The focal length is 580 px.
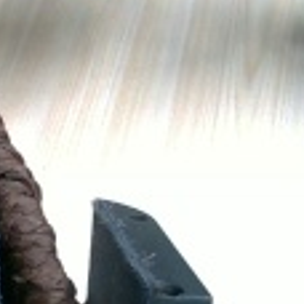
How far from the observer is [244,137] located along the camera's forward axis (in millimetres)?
317

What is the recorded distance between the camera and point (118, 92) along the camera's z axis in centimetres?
30.0

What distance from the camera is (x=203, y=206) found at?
0.28 meters

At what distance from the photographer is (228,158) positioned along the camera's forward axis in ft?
1.00

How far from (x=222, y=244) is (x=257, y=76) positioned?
0.384 feet

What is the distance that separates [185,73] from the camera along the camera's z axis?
328mm

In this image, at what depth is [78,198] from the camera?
0.828 ft

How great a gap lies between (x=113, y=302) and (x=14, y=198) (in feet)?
0.09

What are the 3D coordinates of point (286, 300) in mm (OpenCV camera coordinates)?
(56, 64, 267)

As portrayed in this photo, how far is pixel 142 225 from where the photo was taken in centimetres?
9.5

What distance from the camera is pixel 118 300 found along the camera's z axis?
0.08 metres

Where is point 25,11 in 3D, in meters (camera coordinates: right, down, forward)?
(-0.067, -0.074, 0.308)

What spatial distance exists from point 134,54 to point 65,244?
125 millimetres

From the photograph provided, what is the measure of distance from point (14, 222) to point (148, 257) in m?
0.03

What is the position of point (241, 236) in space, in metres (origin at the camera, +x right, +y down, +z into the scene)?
(0.038, 0.038, 0.277)

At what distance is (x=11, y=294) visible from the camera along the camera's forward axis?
0.297ft
